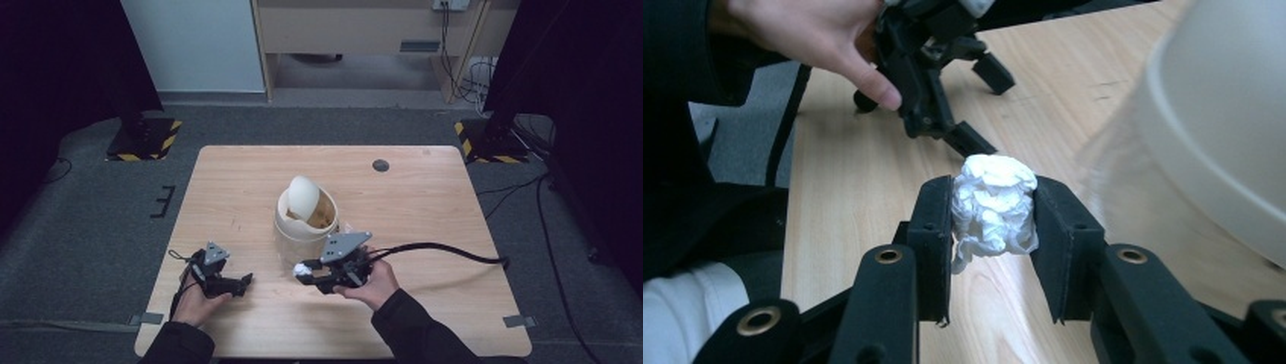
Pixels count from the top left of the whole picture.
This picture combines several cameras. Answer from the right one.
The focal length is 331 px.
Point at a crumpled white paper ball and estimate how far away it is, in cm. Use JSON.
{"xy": [994, 204], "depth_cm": 9.3}
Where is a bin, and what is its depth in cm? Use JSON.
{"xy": [1235, 129], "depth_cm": 8.7}
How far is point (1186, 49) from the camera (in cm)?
10.4
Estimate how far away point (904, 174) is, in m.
0.274
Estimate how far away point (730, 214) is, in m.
0.279
